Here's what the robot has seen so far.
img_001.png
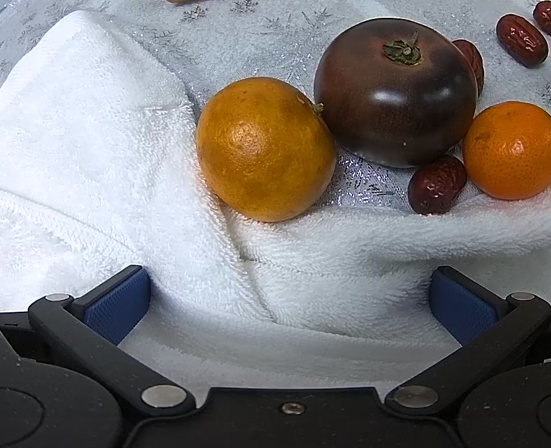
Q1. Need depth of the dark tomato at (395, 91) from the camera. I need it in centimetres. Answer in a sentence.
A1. Along the camera's viewing axis, the dark tomato at (395, 91) is 13.9 cm out.

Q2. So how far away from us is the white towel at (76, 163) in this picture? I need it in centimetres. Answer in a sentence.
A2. The white towel at (76, 163) has a depth from the camera of 16.0 cm.

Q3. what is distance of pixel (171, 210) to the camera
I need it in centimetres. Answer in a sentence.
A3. Seen from the camera, pixel (171, 210) lies at a depth of 14.5 cm.

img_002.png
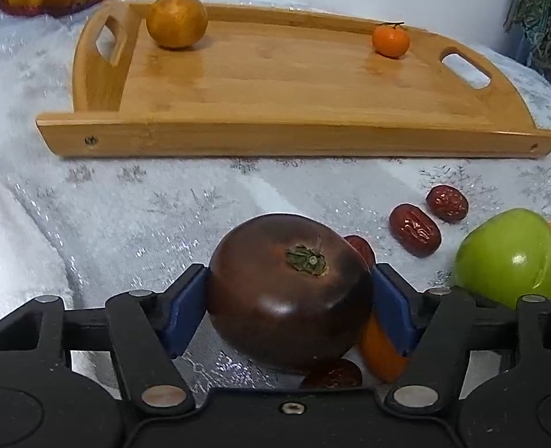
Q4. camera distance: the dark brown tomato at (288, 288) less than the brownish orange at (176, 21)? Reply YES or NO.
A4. YES.

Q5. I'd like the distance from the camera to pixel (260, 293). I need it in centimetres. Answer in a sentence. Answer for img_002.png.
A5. Pixel (260, 293) has a depth from the camera of 13.3 cm.

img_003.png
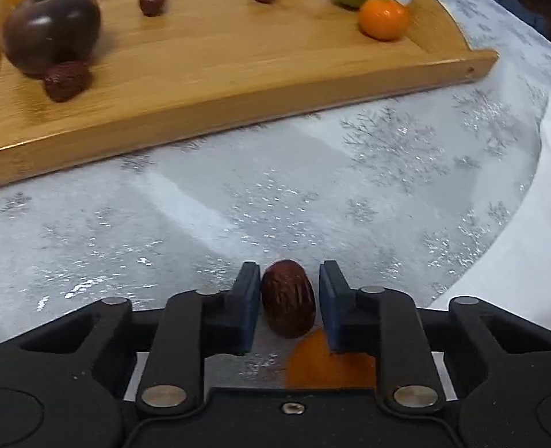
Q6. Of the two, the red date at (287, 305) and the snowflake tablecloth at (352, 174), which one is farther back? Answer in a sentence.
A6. Between the red date at (287, 305) and the snowflake tablecloth at (352, 174), the object deeper in the scene is the snowflake tablecloth.

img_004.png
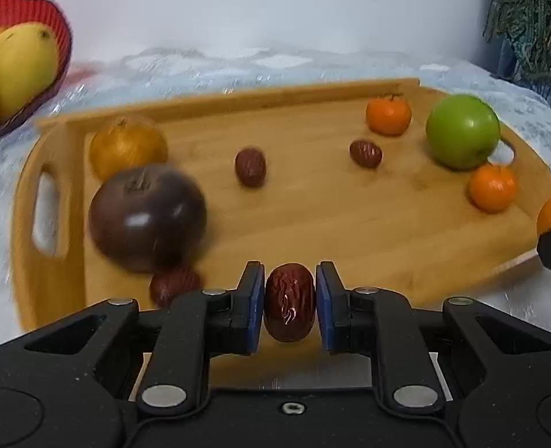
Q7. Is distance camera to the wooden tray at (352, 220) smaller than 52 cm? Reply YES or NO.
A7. YES.

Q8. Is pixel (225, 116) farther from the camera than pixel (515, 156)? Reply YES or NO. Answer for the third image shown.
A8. NO.

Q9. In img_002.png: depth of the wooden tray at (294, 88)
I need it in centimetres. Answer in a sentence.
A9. Along the camera's viewing axis, the wooden tray at (294, 88) is 30.9 cm out.

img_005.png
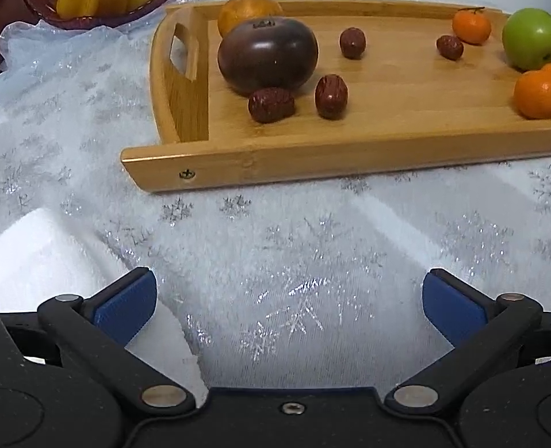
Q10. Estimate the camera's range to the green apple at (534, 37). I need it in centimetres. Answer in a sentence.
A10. In camera coordinates, the green apple at (534, 37) has a depth of 28.5 cm.

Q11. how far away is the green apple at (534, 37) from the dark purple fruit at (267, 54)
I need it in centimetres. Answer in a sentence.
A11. The direct distance between the dark purple fruit at (267, 54) and the green apple at (534, 37) works out to 23.1 cm.

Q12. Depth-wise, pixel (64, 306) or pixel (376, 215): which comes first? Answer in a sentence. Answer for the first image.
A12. Between pixel (376, 215) and pixel (64, 306), the nearer to the camera turns out to be pixel (64, 306).

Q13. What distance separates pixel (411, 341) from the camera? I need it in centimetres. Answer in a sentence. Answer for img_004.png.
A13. From the lens, pixel (411, 341) is about 8.1 cm away.

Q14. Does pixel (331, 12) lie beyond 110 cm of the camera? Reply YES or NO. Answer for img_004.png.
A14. NO.

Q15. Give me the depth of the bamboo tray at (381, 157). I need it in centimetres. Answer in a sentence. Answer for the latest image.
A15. The bamboo tray at (381, 157) appears at a camera distance of 21.9 cm.

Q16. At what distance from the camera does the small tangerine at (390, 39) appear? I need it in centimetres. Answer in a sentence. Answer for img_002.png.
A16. The small tangerine at (390, 39) sits 38.9 cm from the camera.

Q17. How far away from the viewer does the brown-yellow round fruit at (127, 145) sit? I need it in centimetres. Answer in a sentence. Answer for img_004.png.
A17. Measured from the camera, the brown-yellow round fruit at (127, 145) is 24.9 cm away.

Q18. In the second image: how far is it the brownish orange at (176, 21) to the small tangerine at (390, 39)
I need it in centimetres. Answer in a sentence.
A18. Going straight from the brownish orange at (176, 21) to the small tangerine at (390, 39) covers 21.3 cm.

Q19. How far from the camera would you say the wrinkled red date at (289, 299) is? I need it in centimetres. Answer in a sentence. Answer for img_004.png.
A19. The depth at the wrinkled red date at (289, 299) is 14.1 cm.

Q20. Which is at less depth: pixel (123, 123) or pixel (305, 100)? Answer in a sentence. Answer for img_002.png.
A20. Of pixel (123, 123) and pixel (305, 100), the shallower in depth is pixel (123, 123).

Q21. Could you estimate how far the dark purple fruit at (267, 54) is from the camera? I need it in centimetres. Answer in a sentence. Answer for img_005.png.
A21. Looking through the camera, the dark purple fruit at (267, 54) is about 24.1 cm away.

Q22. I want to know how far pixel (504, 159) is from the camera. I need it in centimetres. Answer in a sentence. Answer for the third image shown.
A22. Relative to the camera, pixel (504, 159) sits at a depth of 24.0 cm.

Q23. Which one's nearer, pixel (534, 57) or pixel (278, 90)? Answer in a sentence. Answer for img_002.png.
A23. Of pixel (534, 57) and pixel (278, 90), nearest the camera position is pixel (278, 90).

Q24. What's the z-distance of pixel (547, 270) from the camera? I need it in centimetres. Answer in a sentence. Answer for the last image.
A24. The camera sees pixel (547, 270) at a depth of 18.7 cm.

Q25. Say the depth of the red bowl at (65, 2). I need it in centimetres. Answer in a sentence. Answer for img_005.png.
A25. The distance between the camera and the red bowl at (65, 2) comes out to 36.3 cm.

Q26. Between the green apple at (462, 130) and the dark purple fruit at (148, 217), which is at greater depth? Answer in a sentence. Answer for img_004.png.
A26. Checking the green apple at (462, 130) against the dark purple fruit at (148, 217), the farther from the camera turns out to be the green apple.

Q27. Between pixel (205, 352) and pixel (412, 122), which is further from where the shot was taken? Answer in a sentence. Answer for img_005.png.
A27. Between pixel (205, 352) and pixel (412, 122), the one that lies farther from the camera is pixel (412, 122).

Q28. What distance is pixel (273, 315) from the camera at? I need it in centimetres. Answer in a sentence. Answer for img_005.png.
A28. The distance from the camera to pixel (273, 315) is 17.5 cm.

